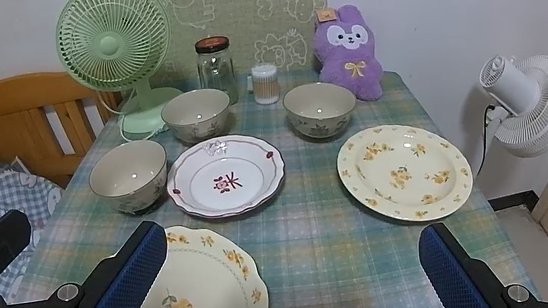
how wide would u say the purple plush toy is
In mm, please. About 117 mm.
I'm trying to tell which is farther from the camera, the round cream yellow-flower plate @ [403, 172] or the white fan @ [535, 93]. The white fan.
How much distance separates the camera from the purple plush toy? In mm, please. About 641 mm.
How far off is the green fan @ [112, 28] from whoever took this picture? In mm, please. About 445 mm.
